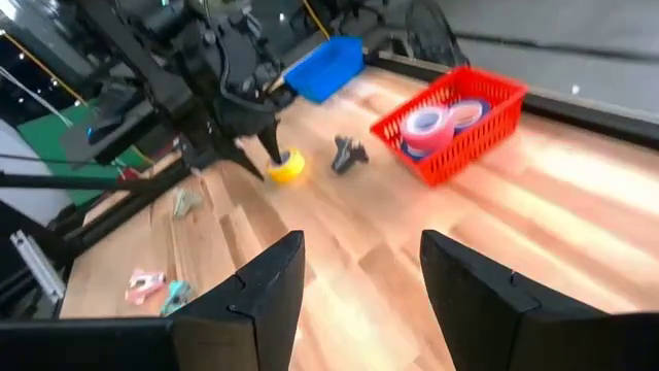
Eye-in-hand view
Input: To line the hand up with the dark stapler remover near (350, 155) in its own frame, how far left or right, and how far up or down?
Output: right: 12 millimetres, down: 69 millimetres
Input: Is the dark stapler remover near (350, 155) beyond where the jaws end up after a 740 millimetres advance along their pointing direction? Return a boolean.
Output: false
